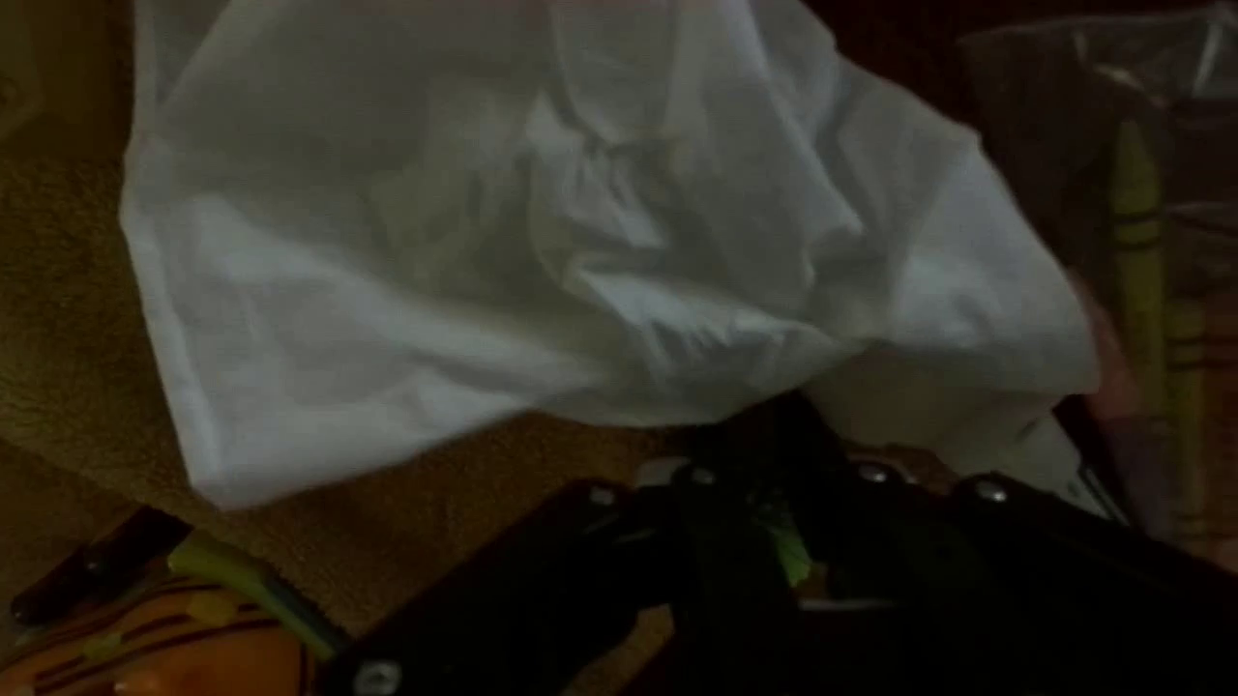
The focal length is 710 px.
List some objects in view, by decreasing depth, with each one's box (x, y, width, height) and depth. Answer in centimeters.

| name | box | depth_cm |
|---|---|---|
| orange toy | [0, 576, 313, 120] | 18.2 |
| brown towel | [0, 1, 663, 631] | 18.1 |
| yellow crayon | [1165, 299, 43, 255] | 15.4 |
| yellow crayon | [1110, 121, 55, 296] | 14.0 |
| clear plastic bag | [962, 3, 276, 559] | 13.4 |

